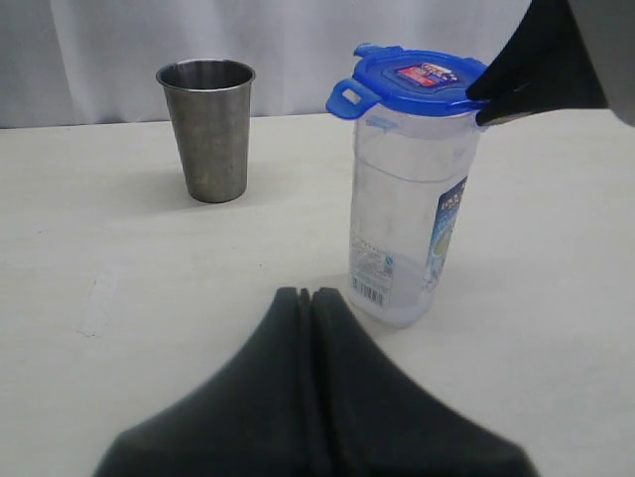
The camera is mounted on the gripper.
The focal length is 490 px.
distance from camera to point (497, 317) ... 382 millimeters
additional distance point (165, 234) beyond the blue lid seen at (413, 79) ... 185 millimeters
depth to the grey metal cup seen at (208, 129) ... 449 millimeters
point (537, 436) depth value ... 300 millimeters
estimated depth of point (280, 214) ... 493 millimeters
